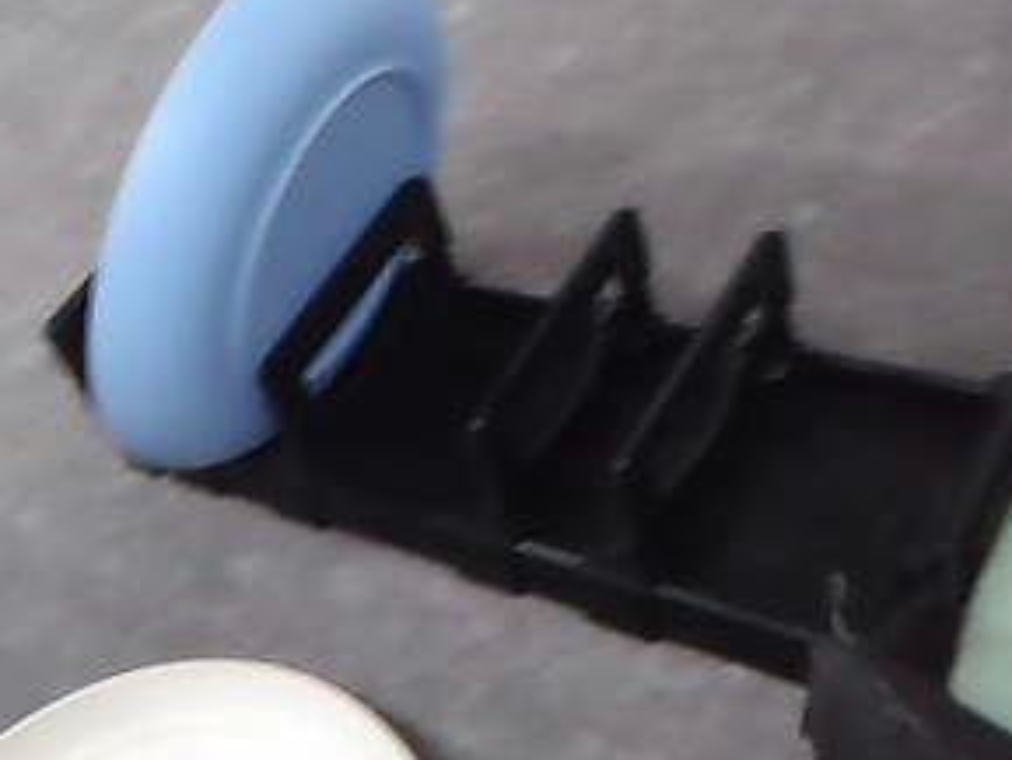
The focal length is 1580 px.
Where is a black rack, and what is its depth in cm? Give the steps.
Position in the image: (737, 492)
Endpoints: (261, 378), (1009, 490)
Span in pixels = √((1009 − 261)² + (490 − 378)²) = 756 px
Physical span ≈ 23.0 cm
Distance = focal length × physical span ÷ span in pixels = 1580 × 23.0 ÷ 756 = 48.1 cm
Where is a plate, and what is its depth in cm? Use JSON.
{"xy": [299, 106], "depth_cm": 47.8}
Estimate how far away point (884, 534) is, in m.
0.481
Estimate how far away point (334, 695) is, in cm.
48.7
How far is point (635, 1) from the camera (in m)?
0.741
